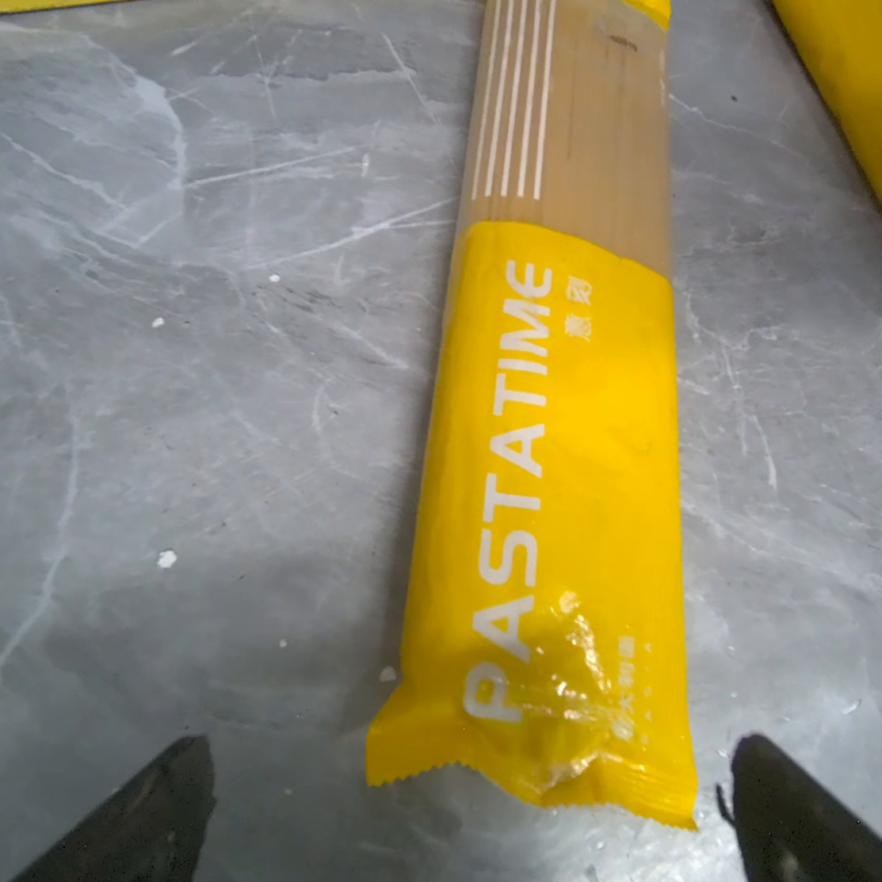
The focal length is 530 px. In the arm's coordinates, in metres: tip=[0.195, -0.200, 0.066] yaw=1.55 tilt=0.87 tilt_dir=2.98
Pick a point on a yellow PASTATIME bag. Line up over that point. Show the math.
Yellow PASTATIME bag: at (540, 691)
Going straight down, the gripper lands at: (444, 754)
Gap right in the image ≈ 0.024 m
Gap up in the image ≈ 0.012 m
Image right, in the arm's axes = (cos(yaw), sin(yaw)) = (cos(1.55), sin(1.55)) = (0.021, 1.000)
Image up, in the arm's axes = (-sin(yaw), cos(yaw)) = (-1.000, 0.021)
Move = gap right × image right + gap up × image up = 0.024 × (0.021, 1.000) + 0.012 × (-1.000, 0.021) = (-0.011, 0.024) m
Goal = tip + move = (0.195, -0.200) + (-0.011, 0.024) = (0.184, -0.176) m
Distance to move = √((-0.011)² + 0.024²) = 0.026 m
Lined up already (within 0.02 m)? 0.026 ≥ 0.02, so no
